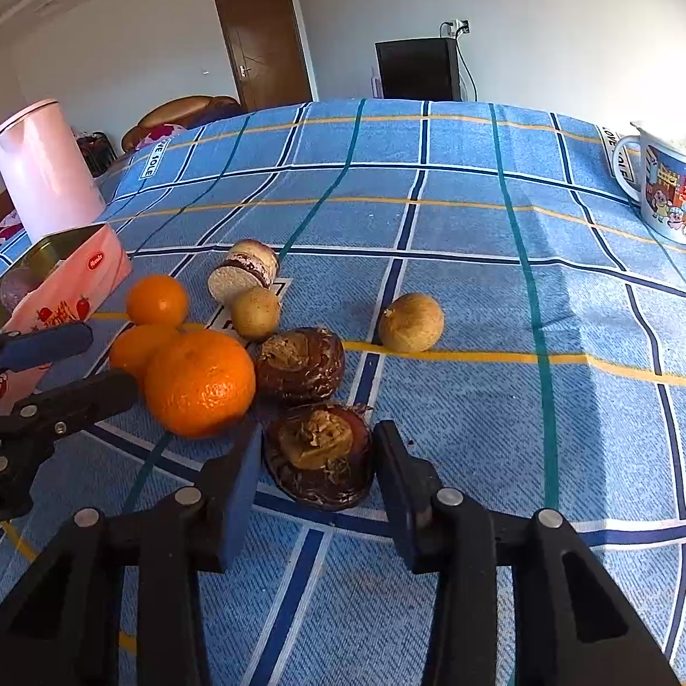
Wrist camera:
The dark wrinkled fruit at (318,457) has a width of 3 centimeters.
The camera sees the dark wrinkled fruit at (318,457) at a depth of 10 centimeters.
